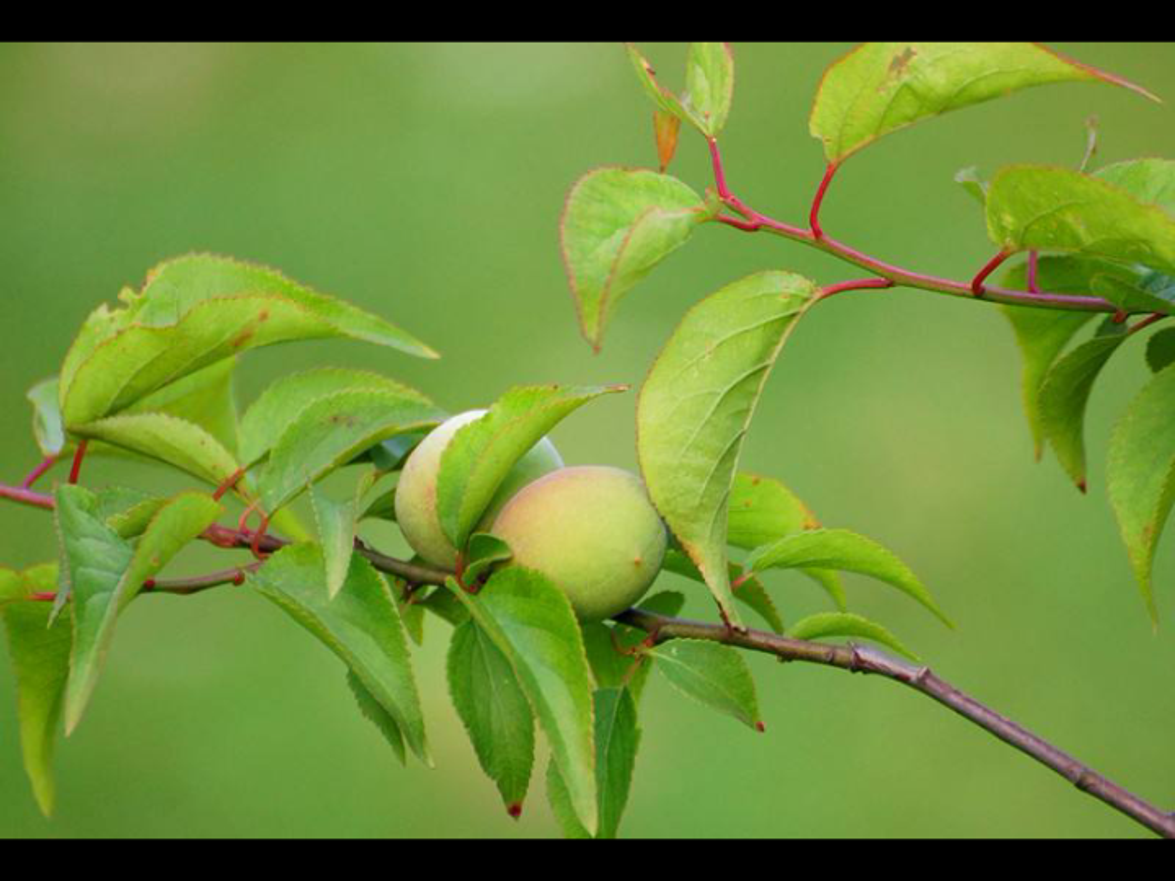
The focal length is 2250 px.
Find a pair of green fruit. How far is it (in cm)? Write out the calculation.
Location: (549, 521)
Opposite edges: (402, 475), (663, 560)
Span in the image = sqrt((663 - 402)^2 + (560 - 475)^2) = 274 px
True span ≈ 5.6 cm
Distance from the camera = focal length * true span / span in the image = 2250 * 5.6 / 274 = 46.0 cm
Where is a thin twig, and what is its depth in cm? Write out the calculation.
Location: (883, 266)
Opposite edges: (720, 198), (1112, 312)
Span in the image = sqrt((1112 - 720)^2 + (312 - 198)^2) = 408 px
True span ≈ 8.3 cm
Distance from the camera = focal length * true span / span in the image = 2250 * 8.3 / 408 = 45.8 cm
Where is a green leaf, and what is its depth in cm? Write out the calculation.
Location: (201, 330)
Opposite edges: (64, 366), (410, 336)
Span in the image = sqrt((410 - 64)^2 + (366 - 336)^2) = 347 px
True span ≈ 7.3 cm
Distance from the camera = focal length * true span / span in the image = 2250 * 7.3 / 347 = 47.3 cm
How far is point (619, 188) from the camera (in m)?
0.44
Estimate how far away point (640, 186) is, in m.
0.44
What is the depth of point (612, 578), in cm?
45.9
